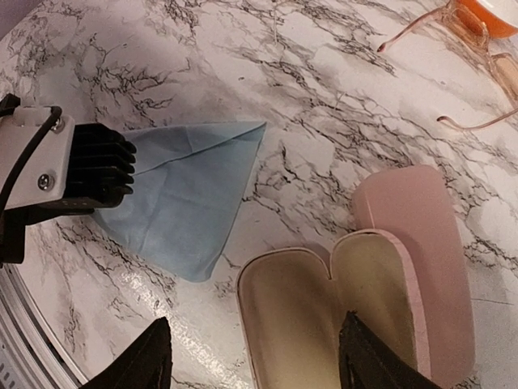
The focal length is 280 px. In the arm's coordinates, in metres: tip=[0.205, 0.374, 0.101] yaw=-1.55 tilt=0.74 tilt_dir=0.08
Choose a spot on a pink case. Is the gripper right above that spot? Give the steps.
Pink case: pixel (405, 203)
Spot straight below the gripper: (261, 310)
Offset right in the image ≈ 0.094 m
Offset up in the image ≈ 0.061 m
Image right, in the arm's axes = (cos(yaw), sin(yaw)) = (cos(-1.55), sin(-1.55)) = (0.021, -1.000)
Image up, in the arm's axes = (-sin(yaw), cos(yaw)) = (1.000, 0.021)
Move = offset right * image right + offset up * image up = 0.094 * (0.021, -1.000) + 0.061 * (1.000, 0.021) = (0.063, -0.093) m
New position = tip + move = (0.205, 0.374) + (0.063, -0.093) = (0.268, 0.281) m
Length of the move = sqrt(0.063^2 + (-0.093)^2) = 0.112 m
Lined up (within 0.02 m)? 0.112 >= 0.02, so no
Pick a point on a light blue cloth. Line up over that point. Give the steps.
Light blue cloth: pixel (175, 222)
Spot straight below the gripper: (261, 310)
Offset right in the image ≈ -0.063 m
Offset up in the image ≈ 0.059 m
Image right, in the arm's axes = (cos(yaw), sin(yaw)) = (cos(-1.55), sin(-1.55)) = (0.021, -1.000)
Image up, in the arm's axes = (-sin(yaw), cos(yaw)) = (1.000, 0.021)
Move = offset right * image right + offset up * image up = -0.063 * (0.021, -1.000) + 0.059 * (1.000, 0.021) = (0.058, 0.064) m
New position = tip + move = (0.205, 0.374) + (0.058, 0.064) = (0.263, 0.438) m
Length of the move = sqrt(0.058^2 + 0.064^2) = 0.086 m
Already lined up (within 0.02 m)? 0.086 >= 0.02, so no
